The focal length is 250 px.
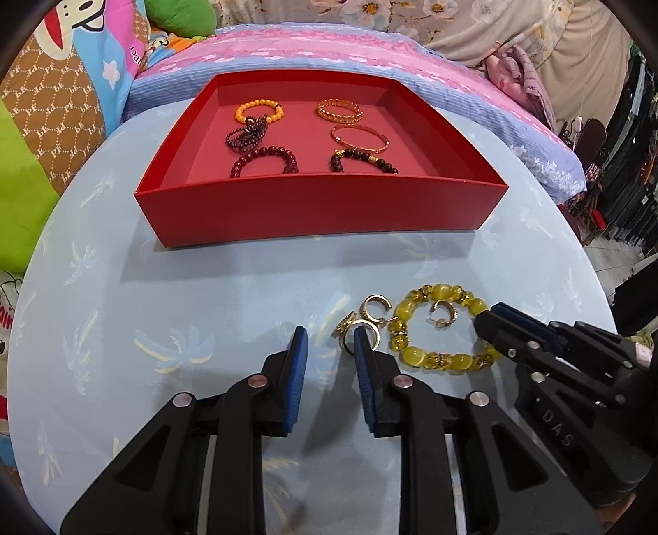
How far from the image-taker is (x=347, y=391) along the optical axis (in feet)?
0.373

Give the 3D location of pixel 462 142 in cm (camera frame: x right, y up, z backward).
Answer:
(11.6, 10.9, -17.9)

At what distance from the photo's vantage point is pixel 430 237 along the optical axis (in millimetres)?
173

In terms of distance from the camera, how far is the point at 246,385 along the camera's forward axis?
0.075 m

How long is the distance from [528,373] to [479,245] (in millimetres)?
124

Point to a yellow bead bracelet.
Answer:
[440, 358]

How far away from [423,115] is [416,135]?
0.026 metres

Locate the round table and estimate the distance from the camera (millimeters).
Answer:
(164,288), 128 millimeters

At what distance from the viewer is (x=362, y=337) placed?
109 millimetres

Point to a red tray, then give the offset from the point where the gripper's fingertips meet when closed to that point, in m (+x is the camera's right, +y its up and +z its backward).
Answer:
[321, 202], offset (-0.004, 0.070, -0.002)

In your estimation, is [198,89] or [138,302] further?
[198,89]

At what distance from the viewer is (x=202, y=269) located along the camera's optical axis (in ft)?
0.454

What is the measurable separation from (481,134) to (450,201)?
30.5 centimetres

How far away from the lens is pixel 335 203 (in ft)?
0.442

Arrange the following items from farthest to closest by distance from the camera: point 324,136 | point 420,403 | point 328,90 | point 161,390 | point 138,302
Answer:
point 328,90 → point 324,136 → point 138,302 → point 161,390 → point 420,403

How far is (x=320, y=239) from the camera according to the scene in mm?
160

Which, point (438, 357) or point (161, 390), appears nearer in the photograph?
point (161, 390)

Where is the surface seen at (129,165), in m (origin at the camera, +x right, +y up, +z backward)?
(-0.207, 0.106, -0.186)

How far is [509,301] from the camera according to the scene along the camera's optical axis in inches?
6.03
